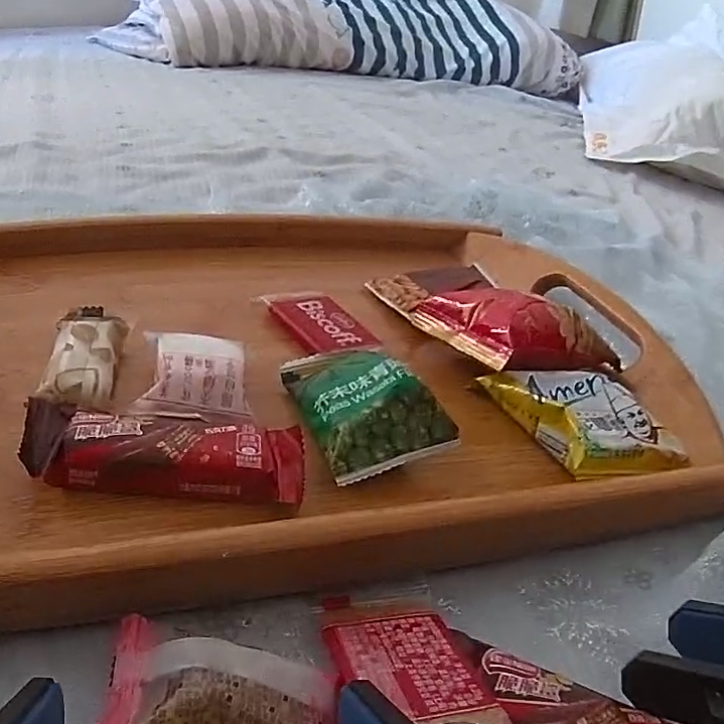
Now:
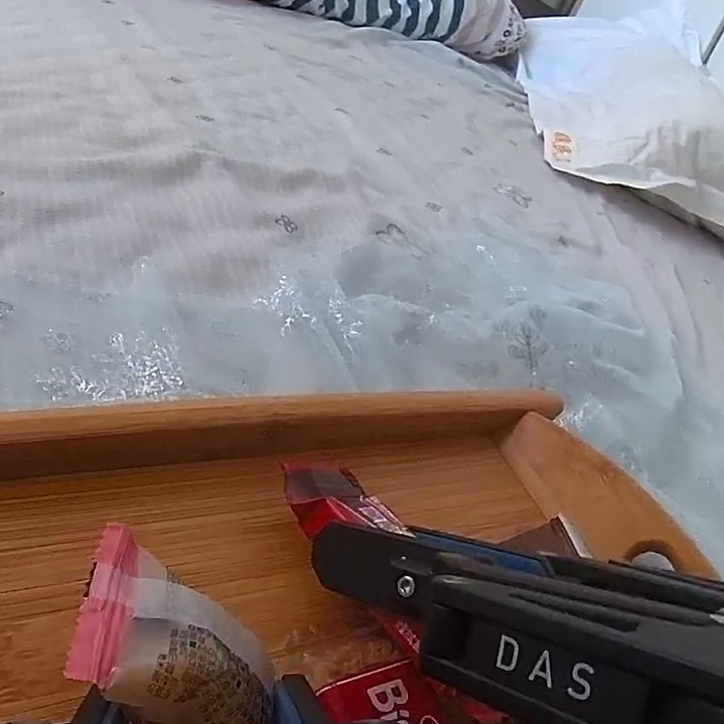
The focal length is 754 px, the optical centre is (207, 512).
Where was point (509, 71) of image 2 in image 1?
[571, 103]
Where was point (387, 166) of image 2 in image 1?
[420, 156]
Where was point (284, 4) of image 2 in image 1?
[363, 71]
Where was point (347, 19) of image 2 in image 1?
[420, 77]
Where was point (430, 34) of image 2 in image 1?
[495, 80]
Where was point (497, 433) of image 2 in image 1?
[449, 248]
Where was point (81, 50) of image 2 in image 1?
[190, 109]
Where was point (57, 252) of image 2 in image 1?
[167, 189]
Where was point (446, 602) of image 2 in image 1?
moved
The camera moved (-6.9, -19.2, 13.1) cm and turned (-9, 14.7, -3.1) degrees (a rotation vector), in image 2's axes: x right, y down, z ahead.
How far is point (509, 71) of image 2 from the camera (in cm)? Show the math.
In image 1: (571, 103)
Lens distortion: too large to triangulate
Depth by eye ≈ 109.0 cm
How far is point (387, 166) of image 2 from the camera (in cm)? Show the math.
In image 1: (420, 156)
Lens distortion: too large to triangulate
Depth by eye ≈ 51.0 cm
